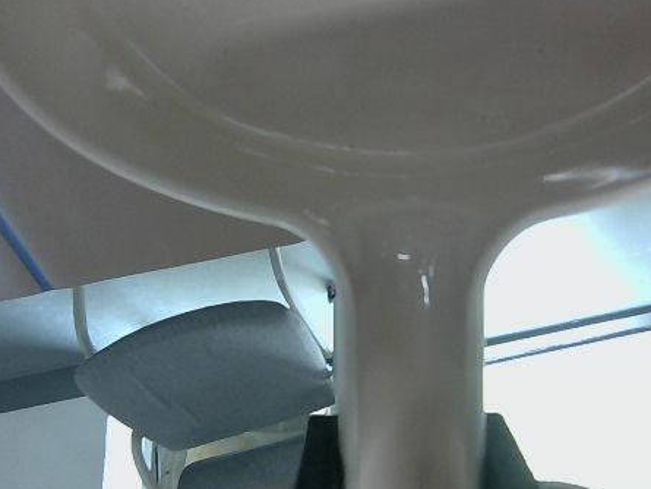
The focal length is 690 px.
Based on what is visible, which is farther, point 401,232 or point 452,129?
point 452,129

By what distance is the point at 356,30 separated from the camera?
18.5 cm

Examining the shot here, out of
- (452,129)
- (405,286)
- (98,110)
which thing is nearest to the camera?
(405,286)

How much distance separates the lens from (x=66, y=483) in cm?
165.7

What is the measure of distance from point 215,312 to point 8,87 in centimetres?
111.3

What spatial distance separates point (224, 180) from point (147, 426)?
1355 mm

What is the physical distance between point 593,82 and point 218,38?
0.328 ft

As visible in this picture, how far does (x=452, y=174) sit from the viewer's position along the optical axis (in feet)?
0.542

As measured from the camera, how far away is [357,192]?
156 mm

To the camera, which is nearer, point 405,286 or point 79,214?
point 405,286

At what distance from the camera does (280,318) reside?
123.8cm

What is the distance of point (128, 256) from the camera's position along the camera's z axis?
59.5cm

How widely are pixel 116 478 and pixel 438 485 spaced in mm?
1689

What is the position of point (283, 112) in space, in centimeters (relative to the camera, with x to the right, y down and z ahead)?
(-1.1, -3.6, 18.8)

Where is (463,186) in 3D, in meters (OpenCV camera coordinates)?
(0.031, -0.013, 0.156)

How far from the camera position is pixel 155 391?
4.362ft

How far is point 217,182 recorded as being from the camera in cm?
15.5

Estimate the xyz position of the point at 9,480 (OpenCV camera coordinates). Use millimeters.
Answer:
(-777, 582, 1689)

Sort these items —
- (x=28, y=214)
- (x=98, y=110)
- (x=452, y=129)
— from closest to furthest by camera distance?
(x=98, y=110) < (x=452, y=129) < (x=28, y=214)

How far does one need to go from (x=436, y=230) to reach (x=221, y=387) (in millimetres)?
1264

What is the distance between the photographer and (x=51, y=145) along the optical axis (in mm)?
510

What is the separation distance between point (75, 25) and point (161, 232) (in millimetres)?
415
